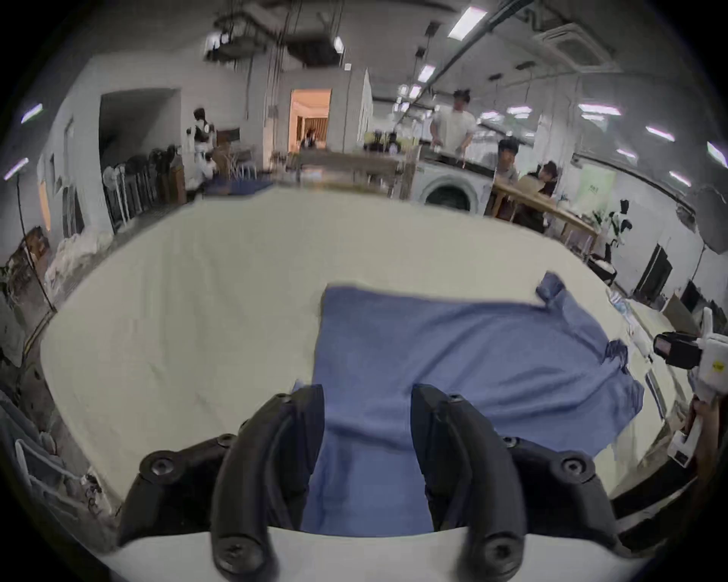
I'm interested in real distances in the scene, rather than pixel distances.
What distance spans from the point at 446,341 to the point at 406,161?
4.527 feet

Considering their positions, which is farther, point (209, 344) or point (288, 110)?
point (288, 110)

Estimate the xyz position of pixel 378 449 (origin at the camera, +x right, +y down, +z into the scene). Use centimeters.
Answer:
(1.3, 14.8, 16.7)

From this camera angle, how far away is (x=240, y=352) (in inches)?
8.97

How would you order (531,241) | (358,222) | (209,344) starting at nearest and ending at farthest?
(209,344), (358,222), (531,241)

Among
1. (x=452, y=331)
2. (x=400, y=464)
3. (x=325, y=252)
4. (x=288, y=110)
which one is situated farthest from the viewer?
(x=288, y=110)

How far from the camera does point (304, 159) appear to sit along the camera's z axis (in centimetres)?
133.8

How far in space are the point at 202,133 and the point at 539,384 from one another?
406.2 centimetres

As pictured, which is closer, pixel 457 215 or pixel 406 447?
pixel 406 447

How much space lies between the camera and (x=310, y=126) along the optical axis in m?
4.866

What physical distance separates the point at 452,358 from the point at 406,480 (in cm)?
16.3

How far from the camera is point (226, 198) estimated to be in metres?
0.717

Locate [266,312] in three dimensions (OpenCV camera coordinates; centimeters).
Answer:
(-13.8, 2.9, 28.4)

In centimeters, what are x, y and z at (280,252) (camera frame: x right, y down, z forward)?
(-17.2, -8.0, 41.7)

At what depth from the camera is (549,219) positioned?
10.643 feet

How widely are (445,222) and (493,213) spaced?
1.041m

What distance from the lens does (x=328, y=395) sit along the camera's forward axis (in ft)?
0.676

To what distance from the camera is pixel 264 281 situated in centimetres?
33.8

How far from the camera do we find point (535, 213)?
1.883 m

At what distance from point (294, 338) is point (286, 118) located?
674.4 cm

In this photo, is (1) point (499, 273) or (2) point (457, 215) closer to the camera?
(1) point (499, 273)

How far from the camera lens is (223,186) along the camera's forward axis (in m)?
0.772

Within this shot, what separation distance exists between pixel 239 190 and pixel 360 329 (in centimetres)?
82.4
